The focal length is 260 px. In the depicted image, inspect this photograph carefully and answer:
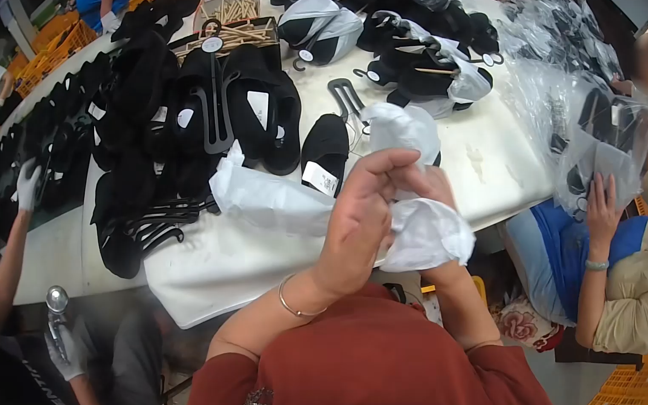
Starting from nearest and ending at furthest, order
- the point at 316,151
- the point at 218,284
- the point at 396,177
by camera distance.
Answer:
the point at 396,177 < the point at 218,284 < the point at 316,151

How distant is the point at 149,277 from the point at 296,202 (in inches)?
15.84

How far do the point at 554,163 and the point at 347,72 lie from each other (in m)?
0.69

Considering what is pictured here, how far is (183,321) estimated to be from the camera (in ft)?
1.52

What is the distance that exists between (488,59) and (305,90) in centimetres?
50.9

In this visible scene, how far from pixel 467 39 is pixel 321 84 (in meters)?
0.66

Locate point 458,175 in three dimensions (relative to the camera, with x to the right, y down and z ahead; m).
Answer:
(0.320, -0.068, 0.566)

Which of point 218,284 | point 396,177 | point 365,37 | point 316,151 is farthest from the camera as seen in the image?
point 365,37

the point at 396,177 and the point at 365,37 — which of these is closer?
the point at 396,177

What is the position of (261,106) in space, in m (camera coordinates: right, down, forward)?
(-0.117, -0.179, 0.456)

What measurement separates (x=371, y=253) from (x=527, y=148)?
771 millimetres

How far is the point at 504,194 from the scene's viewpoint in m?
0.57

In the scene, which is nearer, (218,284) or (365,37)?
(218,284)

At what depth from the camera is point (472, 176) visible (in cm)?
56.9

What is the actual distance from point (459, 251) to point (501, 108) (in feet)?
2.56

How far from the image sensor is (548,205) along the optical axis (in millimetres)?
611

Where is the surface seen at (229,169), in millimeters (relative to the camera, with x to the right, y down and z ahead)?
(-144, -51, 379)

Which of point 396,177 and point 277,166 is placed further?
point 277,166

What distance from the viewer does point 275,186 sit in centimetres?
31.4

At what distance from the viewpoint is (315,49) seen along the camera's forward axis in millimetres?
630

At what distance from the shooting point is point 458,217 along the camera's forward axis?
19.4 centimetres

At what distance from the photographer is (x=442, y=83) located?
0.56 meters

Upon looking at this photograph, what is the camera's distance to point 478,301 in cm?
27.8
